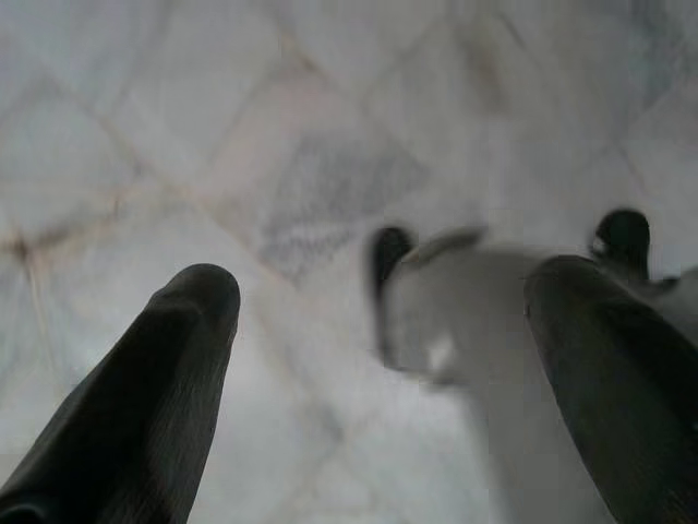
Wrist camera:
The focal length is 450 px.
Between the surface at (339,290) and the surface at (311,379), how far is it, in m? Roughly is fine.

Best guess: 0.13m.

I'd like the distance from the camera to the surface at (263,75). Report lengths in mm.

About 567mm from the camera.

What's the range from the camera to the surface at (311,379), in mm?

The depth is 613mm.

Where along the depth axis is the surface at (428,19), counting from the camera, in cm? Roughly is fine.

About 55cm from the camera.

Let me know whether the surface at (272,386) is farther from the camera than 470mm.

Yes

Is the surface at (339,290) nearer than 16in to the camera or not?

No

